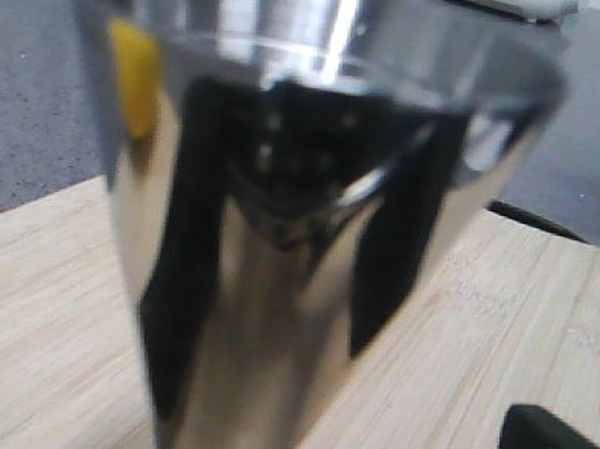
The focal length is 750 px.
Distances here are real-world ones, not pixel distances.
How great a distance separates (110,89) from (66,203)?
220 mm

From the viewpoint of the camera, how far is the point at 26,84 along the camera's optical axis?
420 mm

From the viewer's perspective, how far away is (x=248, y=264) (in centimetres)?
6.4

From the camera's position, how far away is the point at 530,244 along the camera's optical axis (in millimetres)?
327

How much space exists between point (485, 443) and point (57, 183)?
21.0 cm

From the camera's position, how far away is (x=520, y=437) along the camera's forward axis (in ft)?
0.356

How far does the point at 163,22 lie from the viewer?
7.5 centimetres

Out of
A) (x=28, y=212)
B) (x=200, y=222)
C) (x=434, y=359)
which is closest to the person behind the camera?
(x=200, y=222)

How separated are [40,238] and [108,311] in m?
0.046

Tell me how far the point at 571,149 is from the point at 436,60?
0.482 meters

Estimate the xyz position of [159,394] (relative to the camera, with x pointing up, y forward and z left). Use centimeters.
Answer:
(-1.9, 8.3, 1.6)

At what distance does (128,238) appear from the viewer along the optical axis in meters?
0.072

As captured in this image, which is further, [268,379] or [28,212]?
[28,212]

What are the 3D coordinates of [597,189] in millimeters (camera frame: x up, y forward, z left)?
(21, 472, -179)

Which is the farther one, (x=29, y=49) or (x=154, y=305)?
(x=29, y=49)

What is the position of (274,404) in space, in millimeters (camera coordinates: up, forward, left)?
(-19, 77, 3)

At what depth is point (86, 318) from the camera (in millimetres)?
214

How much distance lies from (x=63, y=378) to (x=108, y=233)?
7.8cm

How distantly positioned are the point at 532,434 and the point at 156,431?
0.168ft

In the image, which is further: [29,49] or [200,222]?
[29,49]

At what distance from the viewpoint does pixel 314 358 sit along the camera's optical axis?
7.3cm

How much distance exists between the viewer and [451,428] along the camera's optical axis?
0.678 ft

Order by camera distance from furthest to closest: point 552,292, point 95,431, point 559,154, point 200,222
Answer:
point 559,154
point 552,292
point 95,431
point 200,222
